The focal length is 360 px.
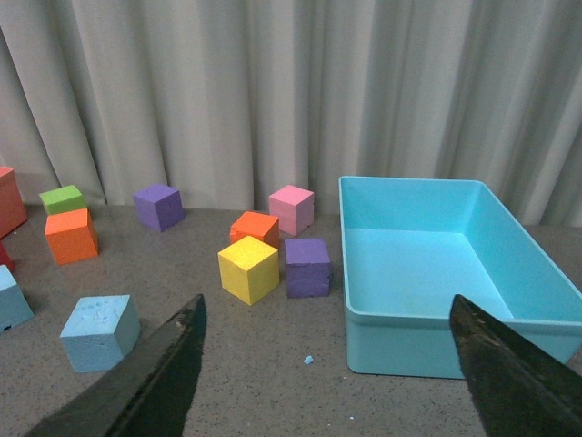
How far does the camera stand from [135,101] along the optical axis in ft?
2.056

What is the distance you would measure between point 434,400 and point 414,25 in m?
0.557

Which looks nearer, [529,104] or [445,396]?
[445,396]

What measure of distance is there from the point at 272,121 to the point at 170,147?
0.681 ft

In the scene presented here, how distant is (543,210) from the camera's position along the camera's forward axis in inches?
26.93

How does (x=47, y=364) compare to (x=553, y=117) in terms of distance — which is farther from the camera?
(x=553, y=117)

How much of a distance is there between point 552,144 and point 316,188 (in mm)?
423

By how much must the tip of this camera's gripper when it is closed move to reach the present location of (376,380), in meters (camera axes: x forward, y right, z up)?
(0.292, 0.084, -0.148)

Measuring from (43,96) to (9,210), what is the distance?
217 mm

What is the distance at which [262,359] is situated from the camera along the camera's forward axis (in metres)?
0.417

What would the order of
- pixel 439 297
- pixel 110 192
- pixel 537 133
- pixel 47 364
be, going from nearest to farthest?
pixel 47 364, pixel 439 297, pixel 537 133, pixel 110 192

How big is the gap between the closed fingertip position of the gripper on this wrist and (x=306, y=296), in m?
0.412

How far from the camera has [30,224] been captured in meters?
0.686

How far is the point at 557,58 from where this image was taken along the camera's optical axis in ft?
1.906

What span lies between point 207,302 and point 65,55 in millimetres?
505

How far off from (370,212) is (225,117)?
308 millimetres

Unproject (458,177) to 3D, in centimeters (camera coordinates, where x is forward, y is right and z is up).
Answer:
(70.7, 32.8, 9.0)

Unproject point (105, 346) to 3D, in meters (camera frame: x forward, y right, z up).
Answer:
(0.383, -0.199, -0.132)

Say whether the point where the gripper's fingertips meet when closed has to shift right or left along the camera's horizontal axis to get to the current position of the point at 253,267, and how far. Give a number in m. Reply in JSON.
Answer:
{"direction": "left", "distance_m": 0.057}

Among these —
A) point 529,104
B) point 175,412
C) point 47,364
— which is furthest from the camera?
point 529,104

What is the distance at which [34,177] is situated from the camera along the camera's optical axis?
2.373 ft

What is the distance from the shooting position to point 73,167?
702mm

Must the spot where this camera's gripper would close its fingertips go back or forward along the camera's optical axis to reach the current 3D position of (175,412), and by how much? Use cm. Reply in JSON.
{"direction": "back", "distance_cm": 2.1}

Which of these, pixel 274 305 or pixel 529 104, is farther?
pixel 529 104

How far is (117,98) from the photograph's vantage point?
617 mm

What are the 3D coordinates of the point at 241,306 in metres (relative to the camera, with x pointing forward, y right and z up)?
(0.492, -0.068, -0.113)

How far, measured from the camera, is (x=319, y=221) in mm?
698
